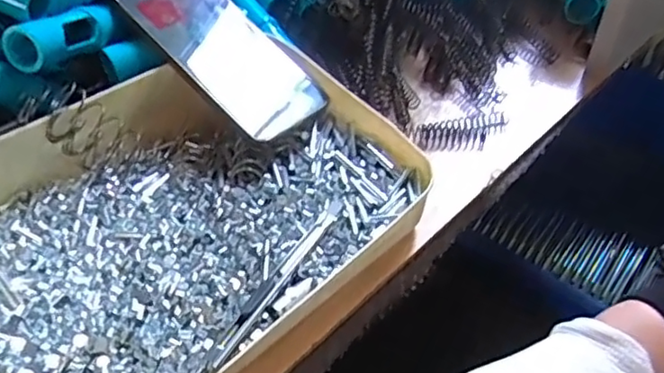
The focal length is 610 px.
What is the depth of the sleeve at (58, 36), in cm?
42.1
